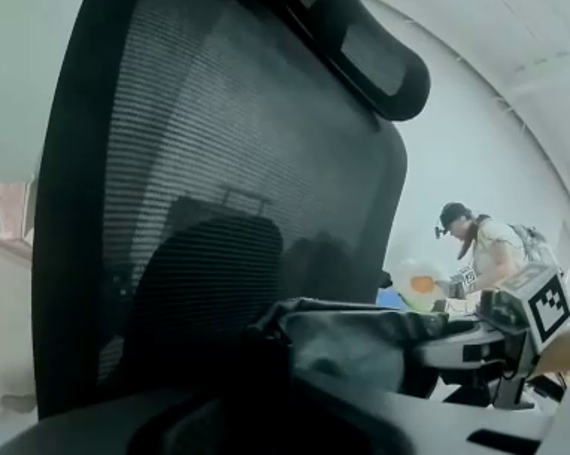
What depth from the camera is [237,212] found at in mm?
190

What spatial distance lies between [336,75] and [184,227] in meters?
0.301

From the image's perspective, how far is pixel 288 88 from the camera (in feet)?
0.764

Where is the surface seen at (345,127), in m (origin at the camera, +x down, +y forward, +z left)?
(-0.140, 0.306, -0.085)

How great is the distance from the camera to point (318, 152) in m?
0.265

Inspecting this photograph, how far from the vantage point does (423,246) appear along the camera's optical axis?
1.958m

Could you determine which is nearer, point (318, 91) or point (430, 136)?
point (318, 91)

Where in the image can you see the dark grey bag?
[345, 334]

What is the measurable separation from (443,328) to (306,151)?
10.99 inches

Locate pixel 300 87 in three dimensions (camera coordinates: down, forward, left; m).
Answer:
(-0.162, 0.246, -0.020)

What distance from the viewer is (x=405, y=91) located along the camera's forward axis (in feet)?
1.154

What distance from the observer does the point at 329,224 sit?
27.8cm

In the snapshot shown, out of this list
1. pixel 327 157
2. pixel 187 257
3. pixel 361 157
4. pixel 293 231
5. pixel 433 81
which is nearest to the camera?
pixel 187 257

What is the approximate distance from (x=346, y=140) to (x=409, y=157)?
6.113 ft

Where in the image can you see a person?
(479, 245)

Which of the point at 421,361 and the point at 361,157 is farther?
the point at 361,157

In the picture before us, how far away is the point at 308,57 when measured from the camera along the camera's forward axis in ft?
0.844

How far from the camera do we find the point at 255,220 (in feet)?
0.665

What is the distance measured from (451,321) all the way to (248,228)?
0.283 meters
